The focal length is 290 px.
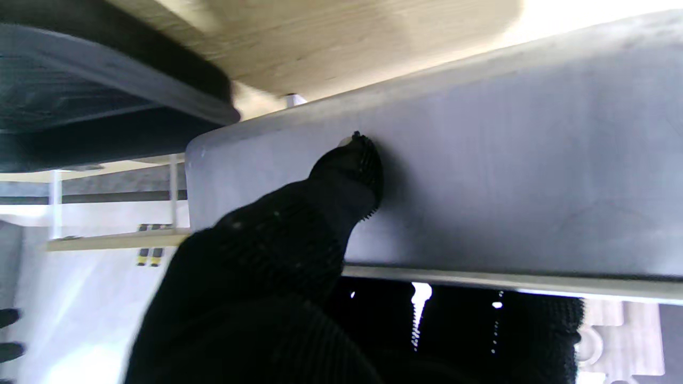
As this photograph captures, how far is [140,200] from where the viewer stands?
26.88 inches

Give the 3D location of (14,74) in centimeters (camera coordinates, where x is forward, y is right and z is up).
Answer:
(23.7, -28.0, 10.0)

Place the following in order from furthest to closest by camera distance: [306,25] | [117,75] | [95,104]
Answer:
[95,104], [306,25], [117,75]

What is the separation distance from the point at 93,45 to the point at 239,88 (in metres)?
0.188

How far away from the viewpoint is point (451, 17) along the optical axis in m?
0.208

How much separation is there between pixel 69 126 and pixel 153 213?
36.0cm

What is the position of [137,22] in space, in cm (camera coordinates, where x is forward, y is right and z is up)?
(18.8, -13.9, 11.2)

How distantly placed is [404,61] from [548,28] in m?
0.114

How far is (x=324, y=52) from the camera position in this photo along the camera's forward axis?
9.65 inches

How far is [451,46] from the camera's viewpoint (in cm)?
24.8

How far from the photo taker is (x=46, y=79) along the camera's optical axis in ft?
0.812

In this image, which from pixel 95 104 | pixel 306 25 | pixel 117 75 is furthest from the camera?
pixel 95 104

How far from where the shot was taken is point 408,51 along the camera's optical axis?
0.253 meters

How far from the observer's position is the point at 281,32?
0.213 meters

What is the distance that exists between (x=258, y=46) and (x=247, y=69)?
3.9 centimetres

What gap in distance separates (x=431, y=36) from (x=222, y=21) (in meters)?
0.155

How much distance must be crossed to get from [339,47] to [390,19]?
50mm

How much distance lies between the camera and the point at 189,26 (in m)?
0.199

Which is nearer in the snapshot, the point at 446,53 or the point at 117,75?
the point at 117,75

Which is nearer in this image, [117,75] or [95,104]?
[117,75]

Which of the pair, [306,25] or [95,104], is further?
[95,104]

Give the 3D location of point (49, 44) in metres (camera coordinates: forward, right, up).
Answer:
(0.113, -0.119, 0.059)

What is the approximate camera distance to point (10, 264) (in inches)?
33.58
